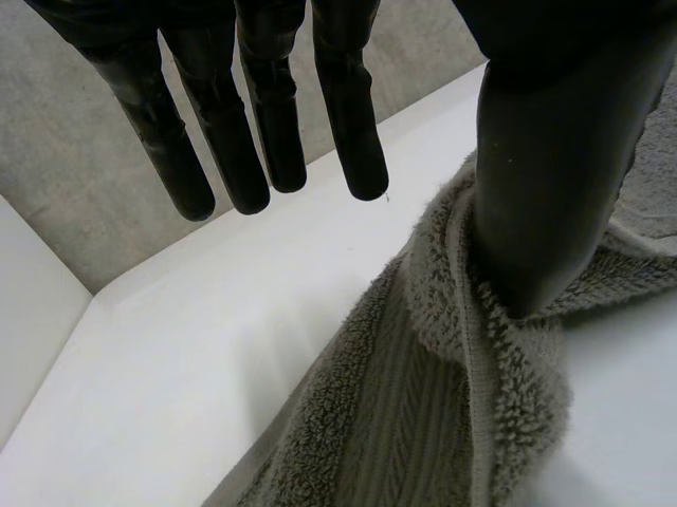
Looking through the camera, the point at (10, 141) is about 54.7 centimeters away.
Measured from the camera, the farther of the point at (44, 489) and the point at (39, 95) is the point at (39, 95).
In this image, the depth of the point at (59, 321) is roughly 50.1 centimeters.
In this image, the depth of the point at (202, 367) is roughly 27.5 centimeters.
